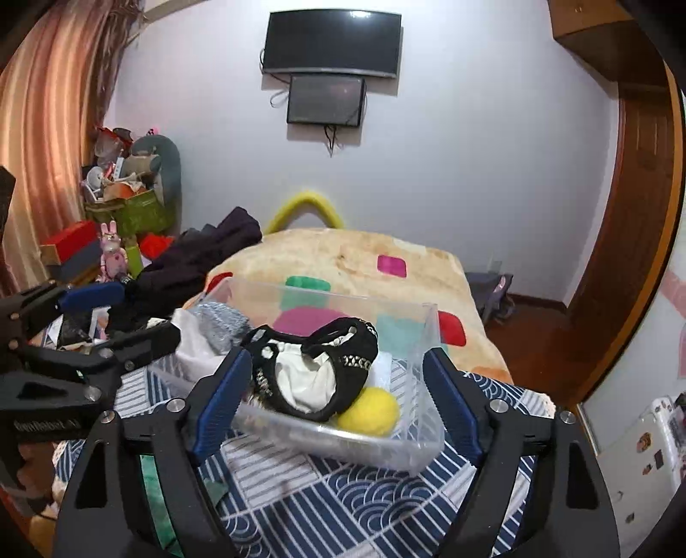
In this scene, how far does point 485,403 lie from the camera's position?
0.247 feet

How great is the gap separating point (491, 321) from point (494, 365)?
1.188m

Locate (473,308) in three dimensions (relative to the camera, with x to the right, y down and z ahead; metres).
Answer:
(0.380, 0.063, 0.662)

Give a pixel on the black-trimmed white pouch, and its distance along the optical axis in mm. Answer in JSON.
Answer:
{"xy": [317, 378], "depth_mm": 212}

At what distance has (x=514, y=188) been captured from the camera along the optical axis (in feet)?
4.173

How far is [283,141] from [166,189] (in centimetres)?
78.9

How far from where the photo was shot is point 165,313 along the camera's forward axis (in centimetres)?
67.7

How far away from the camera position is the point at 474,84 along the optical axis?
100.2 centimetres

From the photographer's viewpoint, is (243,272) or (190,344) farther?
(243,272)

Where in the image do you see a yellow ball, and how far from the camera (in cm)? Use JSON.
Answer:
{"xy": [370, 412], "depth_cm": 17.3}

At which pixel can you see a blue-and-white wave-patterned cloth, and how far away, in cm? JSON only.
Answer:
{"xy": [343, 506], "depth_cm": 16.4}

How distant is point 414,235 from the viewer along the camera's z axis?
60.27 inches

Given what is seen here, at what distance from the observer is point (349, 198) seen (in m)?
1.465

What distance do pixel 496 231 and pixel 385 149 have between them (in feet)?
2.815

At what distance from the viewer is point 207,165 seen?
1415mm

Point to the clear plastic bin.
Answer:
[411, 450]

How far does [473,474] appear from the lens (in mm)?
171

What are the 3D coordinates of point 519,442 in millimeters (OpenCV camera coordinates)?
(55, 47, 55)

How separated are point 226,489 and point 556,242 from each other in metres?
2.119

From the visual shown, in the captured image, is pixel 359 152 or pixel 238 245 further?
pixel 359 152
